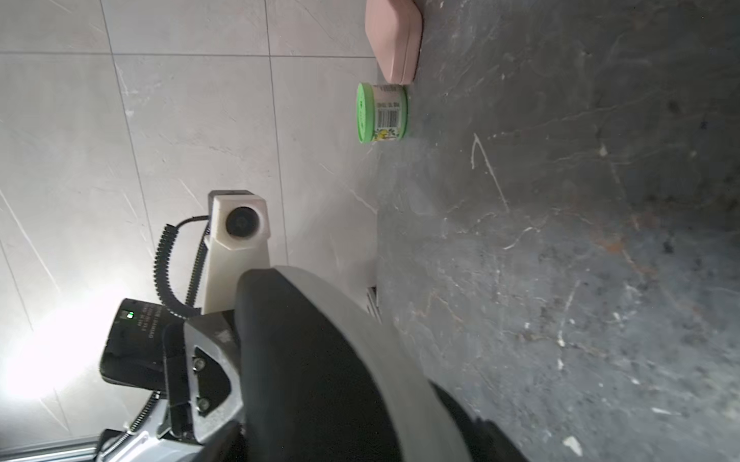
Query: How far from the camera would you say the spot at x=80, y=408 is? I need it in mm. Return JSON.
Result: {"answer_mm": 727}
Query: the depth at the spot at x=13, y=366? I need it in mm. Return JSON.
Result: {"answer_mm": 676}
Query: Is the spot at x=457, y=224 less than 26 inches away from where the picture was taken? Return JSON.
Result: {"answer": true}
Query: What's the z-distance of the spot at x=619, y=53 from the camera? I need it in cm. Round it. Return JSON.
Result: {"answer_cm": 14}
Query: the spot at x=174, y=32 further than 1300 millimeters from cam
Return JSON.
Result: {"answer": false}
